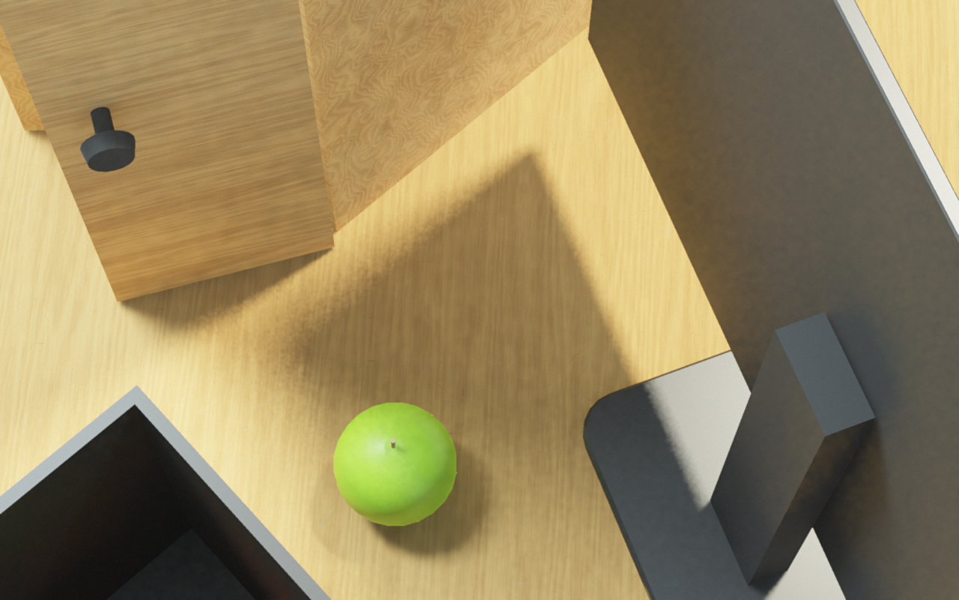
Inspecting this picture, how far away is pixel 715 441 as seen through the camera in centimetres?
119.5

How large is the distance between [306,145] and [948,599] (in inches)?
16.92

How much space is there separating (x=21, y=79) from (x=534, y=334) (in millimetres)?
345

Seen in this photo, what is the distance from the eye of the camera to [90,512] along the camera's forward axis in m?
1.043

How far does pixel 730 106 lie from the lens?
0.973 meters

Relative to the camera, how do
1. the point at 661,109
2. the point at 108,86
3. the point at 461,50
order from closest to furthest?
the point at 108,86, the point at 661,109, the point at 461,50

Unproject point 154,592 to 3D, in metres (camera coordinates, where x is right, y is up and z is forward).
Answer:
(-0.187, -0.168, 1.166)

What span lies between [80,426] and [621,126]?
385mm

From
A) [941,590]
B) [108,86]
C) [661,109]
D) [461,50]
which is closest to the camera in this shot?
[941,590]

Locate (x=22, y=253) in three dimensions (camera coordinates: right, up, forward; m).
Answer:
(-0.282, 0.029, 1.249)

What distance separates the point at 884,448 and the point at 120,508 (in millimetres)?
405

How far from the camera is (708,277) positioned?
1.120 metres

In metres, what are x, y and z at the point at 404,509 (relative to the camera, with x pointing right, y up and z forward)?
(-0.042, -0.118, 1.139)

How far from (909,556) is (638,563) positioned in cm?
25.2

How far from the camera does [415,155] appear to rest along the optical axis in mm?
1258

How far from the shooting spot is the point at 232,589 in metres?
1.166

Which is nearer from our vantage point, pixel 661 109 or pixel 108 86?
pixel 108 86

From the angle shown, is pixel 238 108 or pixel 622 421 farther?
pixel 622 421

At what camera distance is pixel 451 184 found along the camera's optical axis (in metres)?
1.269

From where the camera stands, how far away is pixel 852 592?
1.056m

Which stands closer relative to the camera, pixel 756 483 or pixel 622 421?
pixel 756 483

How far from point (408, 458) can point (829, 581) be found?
0.253 metres

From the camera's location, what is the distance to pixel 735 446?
3.540 feet
